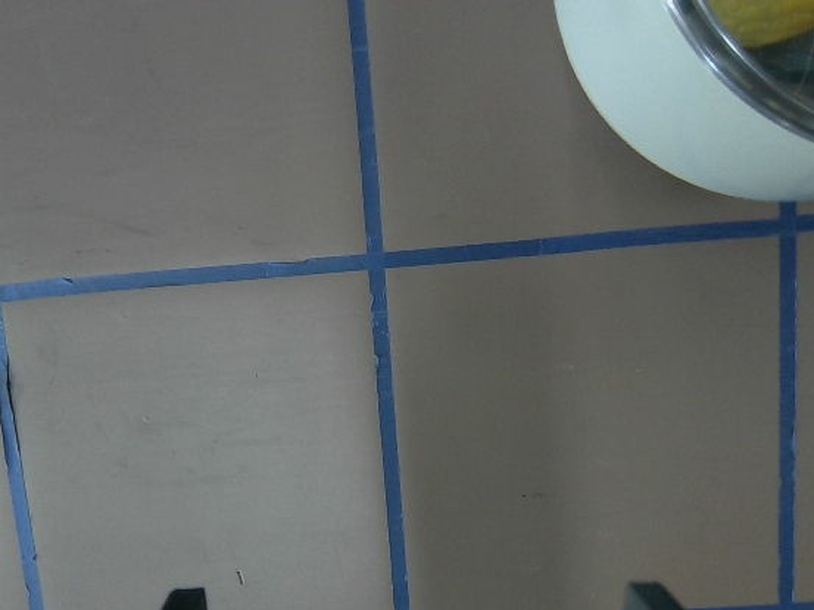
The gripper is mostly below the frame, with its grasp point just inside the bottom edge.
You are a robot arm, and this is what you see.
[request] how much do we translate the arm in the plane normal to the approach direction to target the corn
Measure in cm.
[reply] Right by 17.4 cm / up by 19.6 cm.
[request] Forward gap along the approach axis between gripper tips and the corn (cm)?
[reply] 17.6 cm.
